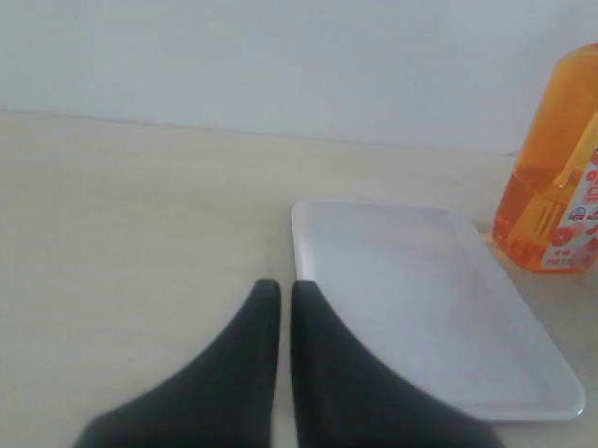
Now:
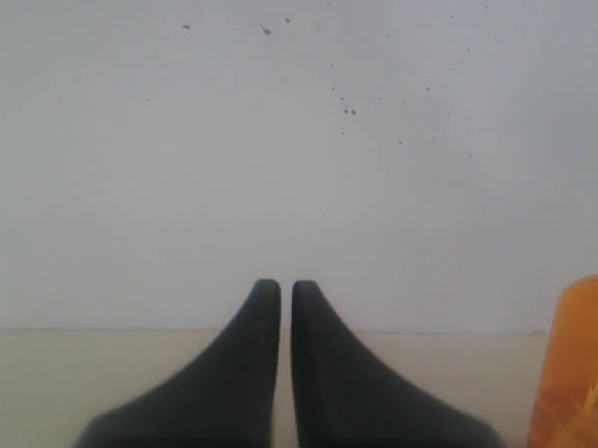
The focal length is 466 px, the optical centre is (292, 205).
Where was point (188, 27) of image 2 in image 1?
out of view
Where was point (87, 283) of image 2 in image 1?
[57, 63]
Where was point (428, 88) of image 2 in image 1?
out of view
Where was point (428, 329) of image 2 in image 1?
[404, 146]
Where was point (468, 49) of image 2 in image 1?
out of view
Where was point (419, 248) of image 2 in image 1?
[408, 56]
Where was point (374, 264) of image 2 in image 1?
[359, 70]
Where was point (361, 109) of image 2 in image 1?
out of view
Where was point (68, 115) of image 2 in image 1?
out of view
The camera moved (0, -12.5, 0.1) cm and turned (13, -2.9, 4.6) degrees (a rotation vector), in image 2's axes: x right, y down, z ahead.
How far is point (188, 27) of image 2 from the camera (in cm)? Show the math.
In image 1: out of view, so can't triangulate
Estimated depth ~ 53.4 cm
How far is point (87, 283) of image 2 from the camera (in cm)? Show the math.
In image 1: (57, 63)
Lens distortion: small
Corrected for the turn = (57, 63) rotated by (-13, 2.9, -4.6) degrees = (88, 192)
Parallax in y = 192 - 283 = -91 px
Pixels from centre = 192 - 205 = -13 px
Depth = (focal length * move down - pixels from centre * move ahead) / parallax = (466 * (-12.5) - (-13) * 0.1) / (-91) = (-5825 - (-1.3)) / (-91) = -5823.7 / (-91) = 64.0 cm
